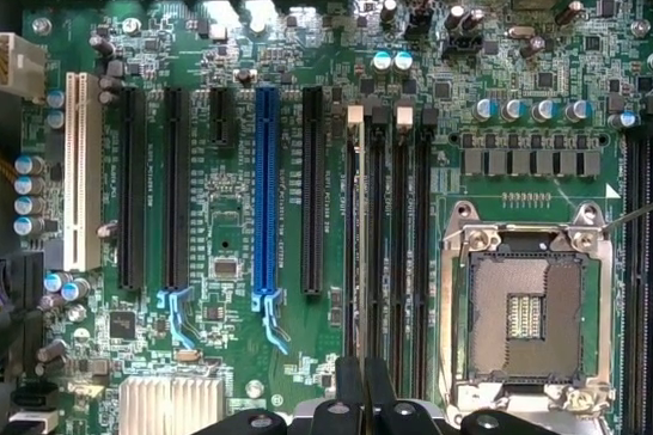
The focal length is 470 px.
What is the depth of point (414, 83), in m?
0.212
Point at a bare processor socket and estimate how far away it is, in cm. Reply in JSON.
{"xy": [530, 310], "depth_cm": 20.9}
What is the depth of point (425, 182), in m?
0.209
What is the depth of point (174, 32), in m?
0.215
